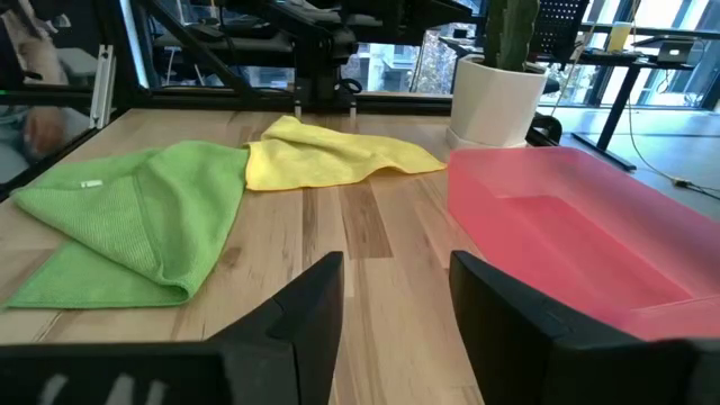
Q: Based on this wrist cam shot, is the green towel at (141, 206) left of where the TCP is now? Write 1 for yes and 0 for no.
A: 1
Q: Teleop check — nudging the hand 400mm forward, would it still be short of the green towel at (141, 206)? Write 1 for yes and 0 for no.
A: 0
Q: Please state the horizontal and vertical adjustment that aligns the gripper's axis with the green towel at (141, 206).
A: left: 248mm; down: 82mm
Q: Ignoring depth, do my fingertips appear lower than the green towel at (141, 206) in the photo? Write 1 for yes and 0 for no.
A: 1
